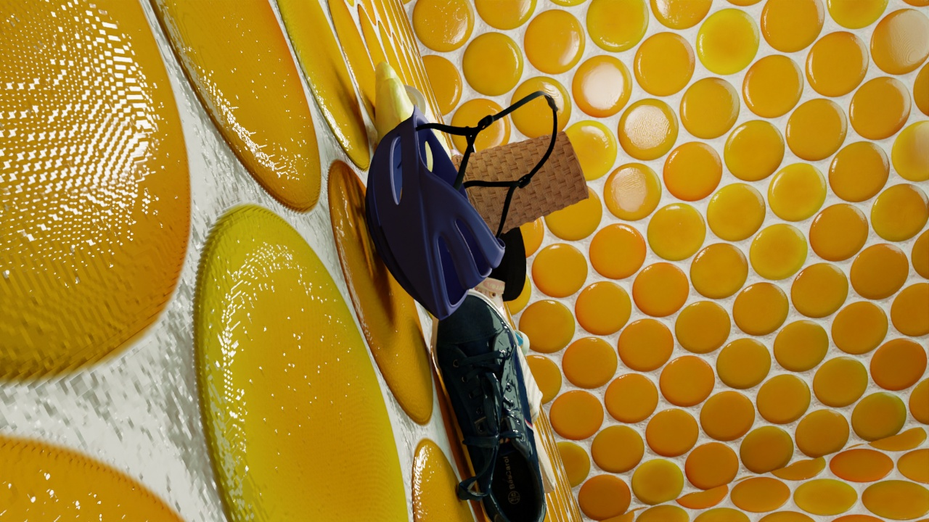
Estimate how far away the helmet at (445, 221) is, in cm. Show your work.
Edges: (536, 91), (440, 320)
Physical size ~ 25.5 cm
Size in pixels = sqrt((536 - 440)**2 + (320 - 91)**2) = 248 px
Focal length ~ 670 px
Depth = focal length * physical size / size in pixels = 670 * 25.5 / 248 = 68.9 cm
